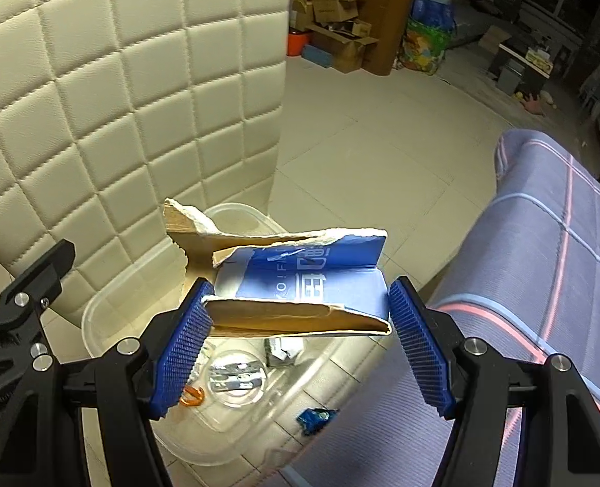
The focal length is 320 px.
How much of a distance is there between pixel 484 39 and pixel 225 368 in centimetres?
454.1

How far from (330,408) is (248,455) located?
0.138m

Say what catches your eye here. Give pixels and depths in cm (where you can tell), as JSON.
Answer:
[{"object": "blue plaid cloth", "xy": [586, 269]}, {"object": "clear plastic bin", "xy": [118, 315]}, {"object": "small blue wrapper", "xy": [316, 418], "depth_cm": 38.7}]

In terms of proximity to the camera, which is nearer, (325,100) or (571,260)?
(571,260)

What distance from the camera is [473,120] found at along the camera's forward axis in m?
1.830

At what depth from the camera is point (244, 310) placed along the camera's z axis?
0.109m

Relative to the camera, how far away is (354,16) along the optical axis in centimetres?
165.3

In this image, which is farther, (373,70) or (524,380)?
(373,70)

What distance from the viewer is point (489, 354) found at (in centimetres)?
7.1

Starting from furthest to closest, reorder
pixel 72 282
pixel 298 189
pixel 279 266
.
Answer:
pixel 298 189
pixel 72 282
pixel 279 266

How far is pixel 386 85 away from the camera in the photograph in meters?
1.862

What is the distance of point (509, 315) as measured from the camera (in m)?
0.195

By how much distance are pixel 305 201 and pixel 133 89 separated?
40.12 inches

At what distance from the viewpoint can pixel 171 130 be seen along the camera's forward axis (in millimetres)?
292

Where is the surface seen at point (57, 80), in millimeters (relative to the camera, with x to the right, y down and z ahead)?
(-191, -119, 168)

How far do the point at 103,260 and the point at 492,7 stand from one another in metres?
5.882

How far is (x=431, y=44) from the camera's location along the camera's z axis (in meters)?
1.892

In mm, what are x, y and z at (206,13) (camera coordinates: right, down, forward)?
(-89, -209, 227)
